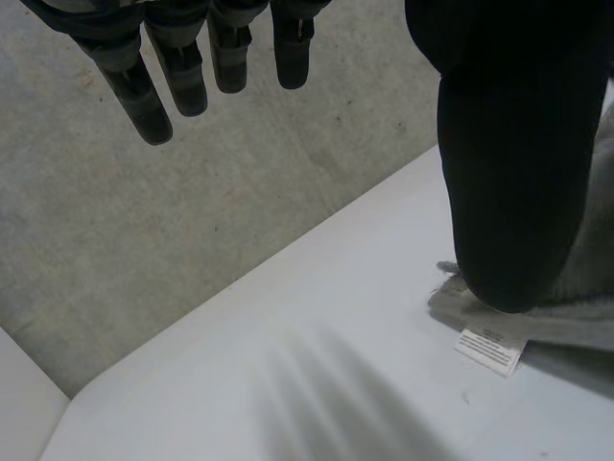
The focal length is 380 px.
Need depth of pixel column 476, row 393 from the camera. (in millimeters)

Depth: 221 mm.

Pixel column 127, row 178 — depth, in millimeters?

I'd estimate 625 mm.

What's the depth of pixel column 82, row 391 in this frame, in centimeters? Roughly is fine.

61 cm or so.

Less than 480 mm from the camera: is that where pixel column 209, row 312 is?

No.

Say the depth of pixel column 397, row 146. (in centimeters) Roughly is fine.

I'd say 77 cm.

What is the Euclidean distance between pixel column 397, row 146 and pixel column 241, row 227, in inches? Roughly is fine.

They're about 14 in apart.

